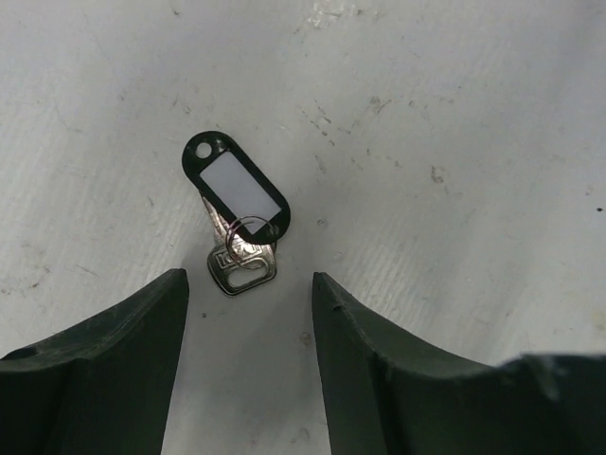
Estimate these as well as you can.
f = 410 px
From the surface at 329,429 to the surface at 463,240 it is 8.6cm.
The distance from the camera to the surface at 299,421 comes out to 15.4cm.
Comparing how far the surface at 329,429 and the surface at 13,347 are from the camera, the nearer is the surface at 329,429.
The estimated depth of the surface at 463,240 from the camera is 15.8cm.
The surface at 212,128 has a depth from the camera of 15.1cm.
The camera sees the surface at 120,55 at a depth of 14.8cm.
The distance between the lens and the surface at 539,326 is 16.0cm.
